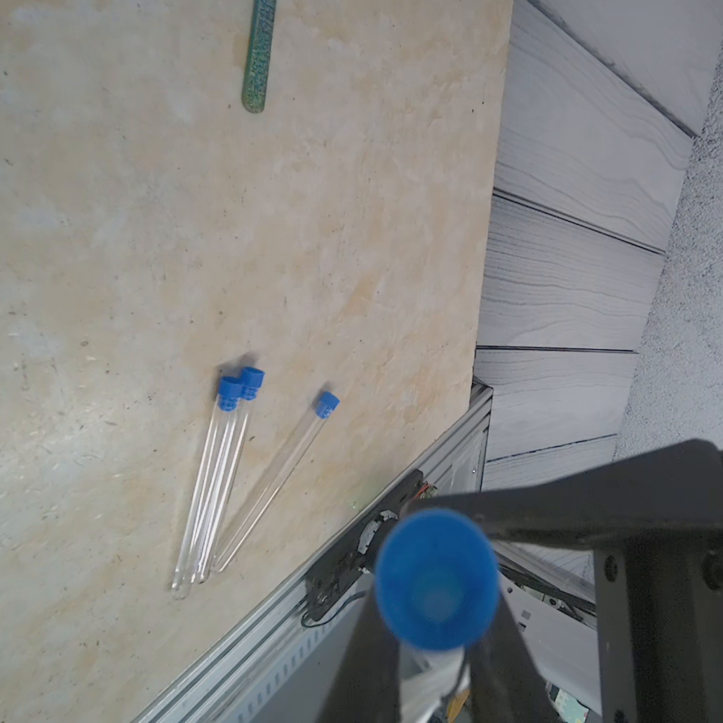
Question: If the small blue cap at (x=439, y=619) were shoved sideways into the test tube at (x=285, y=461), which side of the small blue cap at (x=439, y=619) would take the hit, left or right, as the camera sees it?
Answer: left

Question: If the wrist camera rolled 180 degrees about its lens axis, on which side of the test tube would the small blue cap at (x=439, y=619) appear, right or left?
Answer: left

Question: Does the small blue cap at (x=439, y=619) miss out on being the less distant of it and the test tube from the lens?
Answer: no

